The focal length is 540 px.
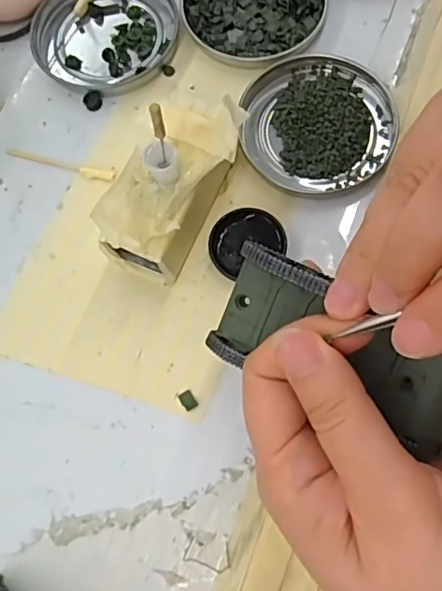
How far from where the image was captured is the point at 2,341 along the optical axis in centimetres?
26.1

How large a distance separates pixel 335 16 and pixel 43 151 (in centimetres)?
17.5

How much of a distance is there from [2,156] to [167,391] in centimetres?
15.1

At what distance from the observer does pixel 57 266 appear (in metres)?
0.27

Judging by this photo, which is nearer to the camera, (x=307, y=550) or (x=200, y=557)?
(x=307, y=550)

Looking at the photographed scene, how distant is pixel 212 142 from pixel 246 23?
0.328ft

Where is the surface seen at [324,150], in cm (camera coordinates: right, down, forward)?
(5.2, -7.3, 26.2)

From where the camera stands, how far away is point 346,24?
0.29 metres

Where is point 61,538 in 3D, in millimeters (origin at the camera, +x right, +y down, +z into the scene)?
(-64, 98, 238)

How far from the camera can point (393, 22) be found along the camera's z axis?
0.29 metres

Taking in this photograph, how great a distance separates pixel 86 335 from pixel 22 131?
118 mm

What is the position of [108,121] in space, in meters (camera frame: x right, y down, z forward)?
(-0.059, -0.093, 0.286)

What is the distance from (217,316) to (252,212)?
0.05 metres

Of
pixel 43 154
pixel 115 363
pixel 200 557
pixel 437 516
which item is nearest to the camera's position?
pixel 437 516

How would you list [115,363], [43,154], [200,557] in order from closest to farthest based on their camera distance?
1. [200,557]
2. [115,363]
3. [43,154]

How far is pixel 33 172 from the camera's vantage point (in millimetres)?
283

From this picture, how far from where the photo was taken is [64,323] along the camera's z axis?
0.852 ft

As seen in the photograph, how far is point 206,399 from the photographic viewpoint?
24.5 centimetres

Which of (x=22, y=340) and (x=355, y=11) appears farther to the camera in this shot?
(x=355, y=11)

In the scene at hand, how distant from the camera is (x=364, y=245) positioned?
0.16m

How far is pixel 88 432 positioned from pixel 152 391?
0.03 metres

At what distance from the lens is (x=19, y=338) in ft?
0.86

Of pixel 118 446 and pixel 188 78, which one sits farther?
pixel 188 78
